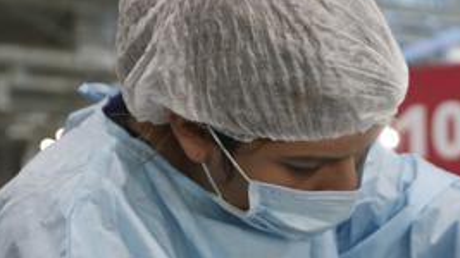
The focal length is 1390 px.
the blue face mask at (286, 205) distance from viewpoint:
1.51 m
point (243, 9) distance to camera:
1.40 m
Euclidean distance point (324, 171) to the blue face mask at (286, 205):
0.06 m
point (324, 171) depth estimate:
1.52 m
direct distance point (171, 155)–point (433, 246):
0.37 m
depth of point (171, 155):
1.54 m
